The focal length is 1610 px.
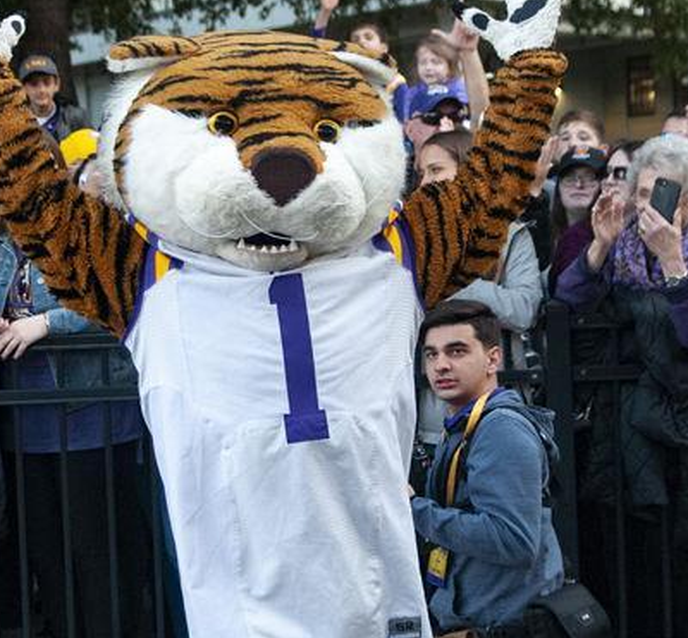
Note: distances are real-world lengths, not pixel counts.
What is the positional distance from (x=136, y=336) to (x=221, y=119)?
54 cm

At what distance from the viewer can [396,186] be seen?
3.47m

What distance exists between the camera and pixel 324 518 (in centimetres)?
329

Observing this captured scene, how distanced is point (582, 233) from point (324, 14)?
6.97ft

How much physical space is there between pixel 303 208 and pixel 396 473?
0.62m

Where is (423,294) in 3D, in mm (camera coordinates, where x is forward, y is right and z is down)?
(3682, 182, -55)

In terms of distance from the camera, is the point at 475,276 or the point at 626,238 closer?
the point at 475,276

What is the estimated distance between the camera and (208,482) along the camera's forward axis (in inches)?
131

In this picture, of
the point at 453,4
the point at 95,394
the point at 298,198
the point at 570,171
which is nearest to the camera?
the point at 298,198

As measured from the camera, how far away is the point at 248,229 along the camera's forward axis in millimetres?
3237

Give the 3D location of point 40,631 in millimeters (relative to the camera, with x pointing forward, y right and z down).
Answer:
(6023, -1149, 1185)

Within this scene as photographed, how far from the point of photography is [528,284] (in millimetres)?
5727

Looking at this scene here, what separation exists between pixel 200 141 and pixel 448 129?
10.0 feet

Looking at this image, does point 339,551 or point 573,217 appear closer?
point 339,551

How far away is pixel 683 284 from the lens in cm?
512

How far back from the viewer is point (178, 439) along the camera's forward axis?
11.0 feet

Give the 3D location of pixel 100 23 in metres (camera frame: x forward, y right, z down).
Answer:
(17.62, -2.66, -3.23)

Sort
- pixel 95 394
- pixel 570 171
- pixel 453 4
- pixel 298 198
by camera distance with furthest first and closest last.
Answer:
pixel 570 171 > pixel 95 394 > pixel 453 4 > pixel 298 198

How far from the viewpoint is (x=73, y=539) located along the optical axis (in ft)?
18.1

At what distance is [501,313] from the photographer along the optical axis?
5591mm

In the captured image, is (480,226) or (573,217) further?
(573,217)

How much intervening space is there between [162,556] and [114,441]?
43cm

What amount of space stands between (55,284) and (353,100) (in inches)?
30.6
